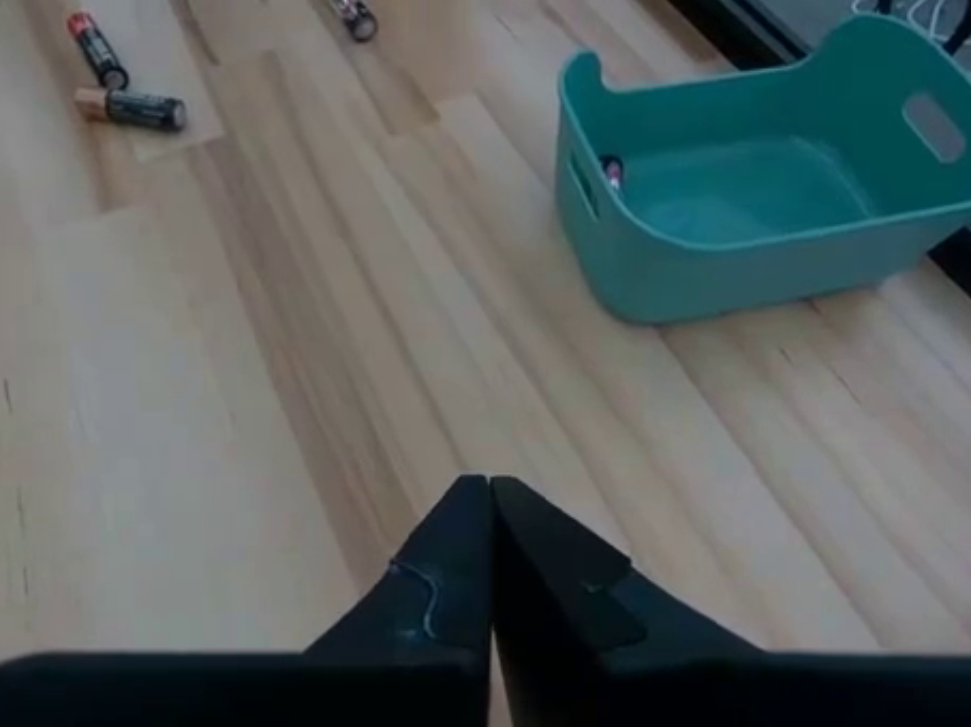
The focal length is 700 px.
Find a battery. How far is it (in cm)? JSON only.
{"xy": [135, 107], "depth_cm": 31.3}
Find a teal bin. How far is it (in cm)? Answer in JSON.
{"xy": [809, 167], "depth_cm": 30.8}
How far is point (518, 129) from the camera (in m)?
0.323
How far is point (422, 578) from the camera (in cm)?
7.0
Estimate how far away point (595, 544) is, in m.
0.079
